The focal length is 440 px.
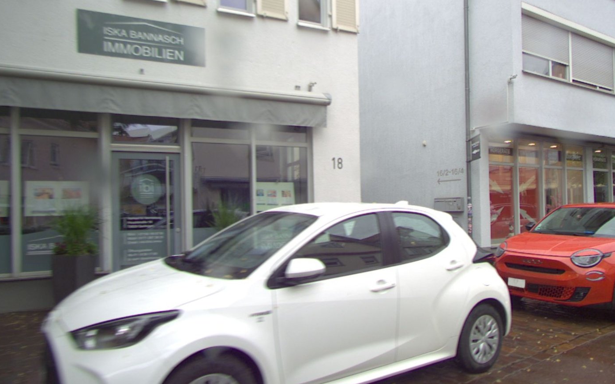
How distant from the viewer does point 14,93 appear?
585 cm

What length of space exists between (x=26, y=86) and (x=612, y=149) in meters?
15.6

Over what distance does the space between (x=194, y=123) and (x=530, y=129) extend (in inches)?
319

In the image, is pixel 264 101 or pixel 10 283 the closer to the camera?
pixel 10 283

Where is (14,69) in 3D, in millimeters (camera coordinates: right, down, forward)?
(-3812, -1534, 5835)

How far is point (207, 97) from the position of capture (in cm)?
689

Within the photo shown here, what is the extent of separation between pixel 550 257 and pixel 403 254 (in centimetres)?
263

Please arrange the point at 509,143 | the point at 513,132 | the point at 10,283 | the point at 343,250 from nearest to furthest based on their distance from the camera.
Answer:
the point at 343,250, the point at 10,283, the point at 513,132, the point at 509,143

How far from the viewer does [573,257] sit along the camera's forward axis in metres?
5.53

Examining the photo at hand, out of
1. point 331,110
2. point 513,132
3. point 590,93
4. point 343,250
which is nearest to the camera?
point 343,250

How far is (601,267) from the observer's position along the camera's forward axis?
5.37 meters

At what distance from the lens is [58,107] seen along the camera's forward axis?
6024 mm

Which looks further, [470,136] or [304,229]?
[470,136]

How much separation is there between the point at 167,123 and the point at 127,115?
3.13 feet

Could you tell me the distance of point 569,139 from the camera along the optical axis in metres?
11.7

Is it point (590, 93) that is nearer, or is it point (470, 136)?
point (470, 136)

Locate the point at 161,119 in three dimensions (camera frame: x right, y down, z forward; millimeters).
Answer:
(-2502, -1197, 7627)

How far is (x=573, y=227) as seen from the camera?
761 centimetres

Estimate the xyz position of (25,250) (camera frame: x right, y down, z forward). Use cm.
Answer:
(-387, 77, 609)

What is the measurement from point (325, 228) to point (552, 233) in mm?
4701

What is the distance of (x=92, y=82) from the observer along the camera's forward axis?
20.5ft

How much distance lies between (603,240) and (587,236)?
0.24m

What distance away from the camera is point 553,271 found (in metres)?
5.44
